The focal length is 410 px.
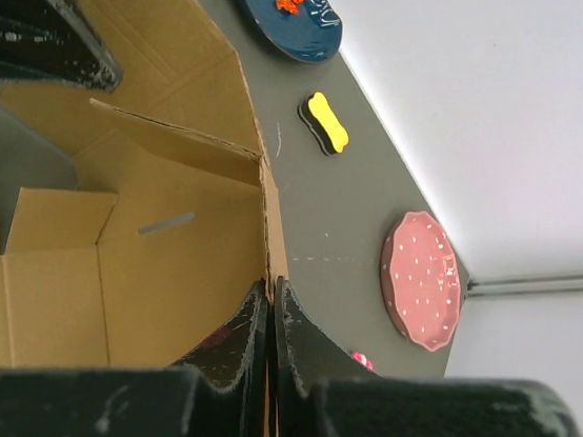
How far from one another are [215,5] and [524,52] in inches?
14.36

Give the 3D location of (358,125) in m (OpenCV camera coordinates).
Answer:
(0.091, -0.127, 0.572)

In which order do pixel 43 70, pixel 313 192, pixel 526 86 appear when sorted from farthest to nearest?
pixel 526 86 > pixel 313 192 > pixel 43 70

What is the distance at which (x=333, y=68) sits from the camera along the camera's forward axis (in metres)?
0.55

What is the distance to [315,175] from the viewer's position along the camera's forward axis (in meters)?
0.48

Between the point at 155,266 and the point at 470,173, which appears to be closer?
the point at 155,266

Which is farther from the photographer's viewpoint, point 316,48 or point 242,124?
point 316,48

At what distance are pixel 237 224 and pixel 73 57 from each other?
0.311 ft

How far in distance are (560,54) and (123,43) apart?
50.0 centimetres

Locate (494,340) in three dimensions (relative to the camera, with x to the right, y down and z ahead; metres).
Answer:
(0.336, 0.203, 0.681)

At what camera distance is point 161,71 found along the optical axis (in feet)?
0.65

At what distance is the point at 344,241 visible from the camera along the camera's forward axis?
1.645 ft

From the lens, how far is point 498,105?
0.56 meters

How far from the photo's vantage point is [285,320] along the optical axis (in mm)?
103

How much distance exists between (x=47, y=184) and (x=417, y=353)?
498 mm

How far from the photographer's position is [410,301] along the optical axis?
56.7 centimetres

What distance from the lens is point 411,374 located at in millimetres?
553

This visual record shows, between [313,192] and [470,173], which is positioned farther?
[470,173]

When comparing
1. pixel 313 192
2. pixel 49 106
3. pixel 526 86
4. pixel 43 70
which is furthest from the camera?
pixel 526 86

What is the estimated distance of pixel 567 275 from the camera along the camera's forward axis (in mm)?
681

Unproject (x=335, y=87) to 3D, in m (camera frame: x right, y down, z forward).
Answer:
(0.057, -0.171, 0.549)

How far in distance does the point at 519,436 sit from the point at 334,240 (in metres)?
0.46

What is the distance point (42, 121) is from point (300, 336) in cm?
26.2
